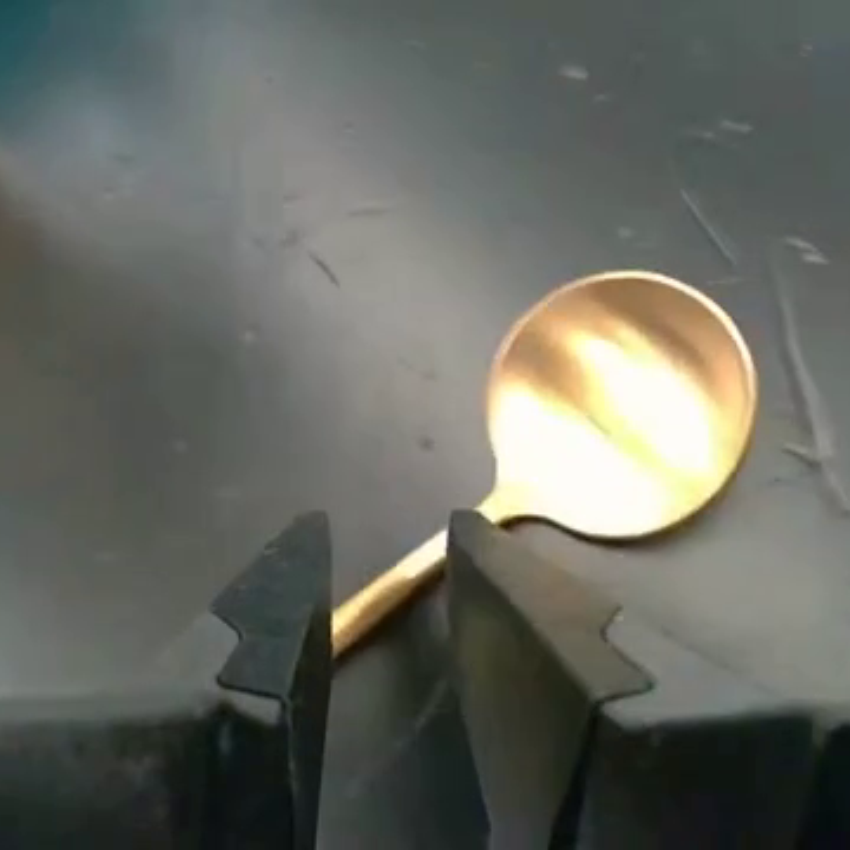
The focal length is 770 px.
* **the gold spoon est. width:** 4 cm
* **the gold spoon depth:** 12 cm
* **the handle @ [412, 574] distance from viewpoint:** 13 cm
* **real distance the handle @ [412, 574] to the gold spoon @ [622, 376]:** 5 cm
